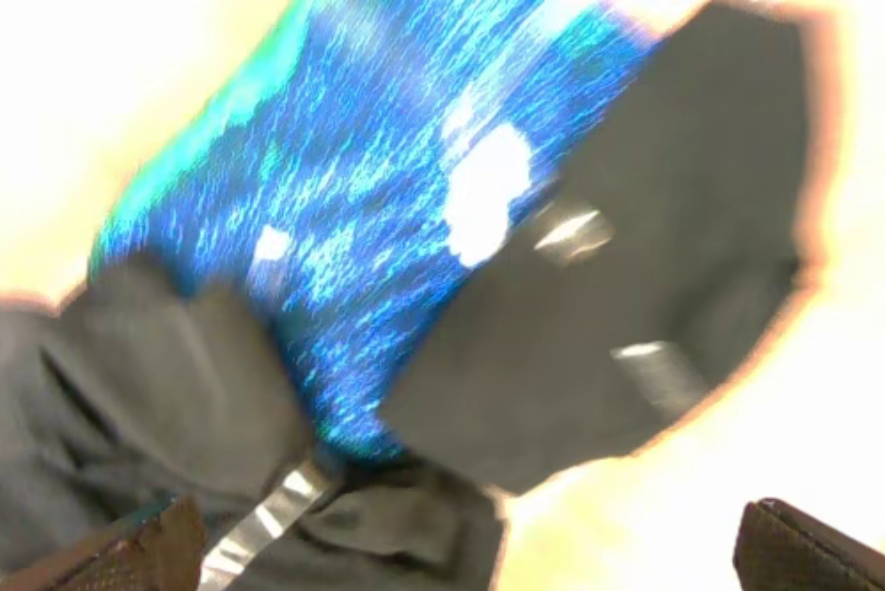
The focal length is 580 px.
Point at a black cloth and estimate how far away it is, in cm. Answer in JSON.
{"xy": [515, 401], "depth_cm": 20.7}
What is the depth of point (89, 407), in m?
0.189
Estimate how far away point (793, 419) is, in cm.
31.0
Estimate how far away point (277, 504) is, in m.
0.200
